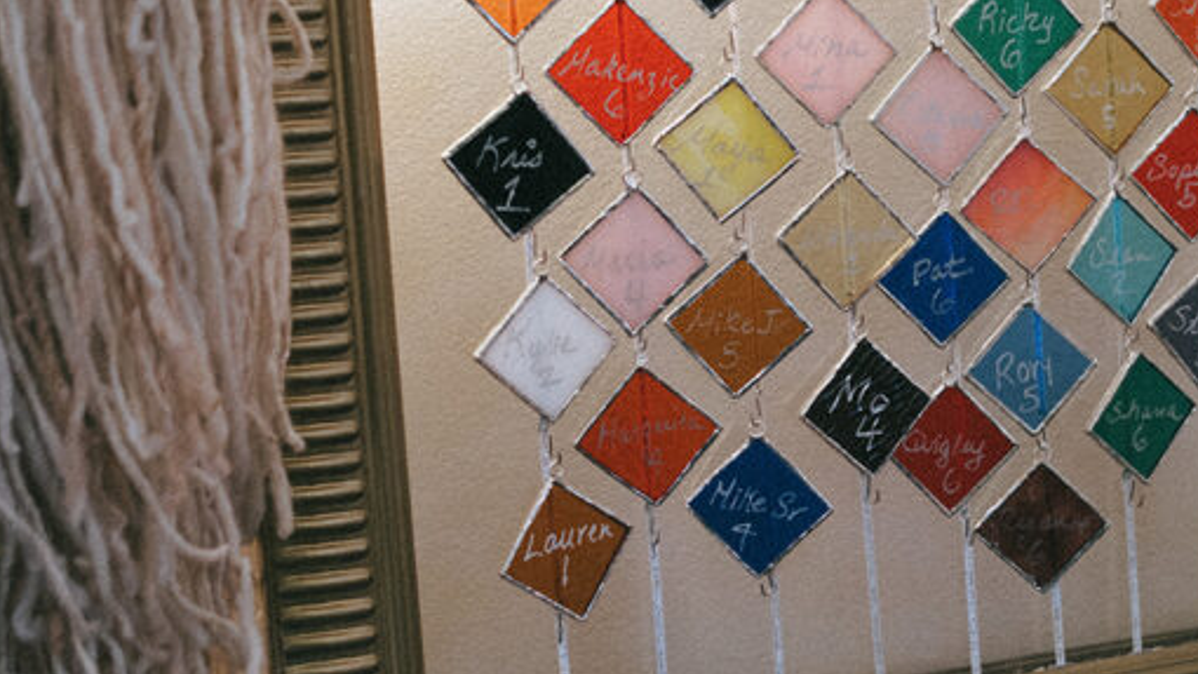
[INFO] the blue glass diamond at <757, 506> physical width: 57 mm
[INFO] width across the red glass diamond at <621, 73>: 57 mm
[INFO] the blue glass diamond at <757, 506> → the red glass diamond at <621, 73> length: 223 mm
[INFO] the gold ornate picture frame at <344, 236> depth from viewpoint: 928 mm
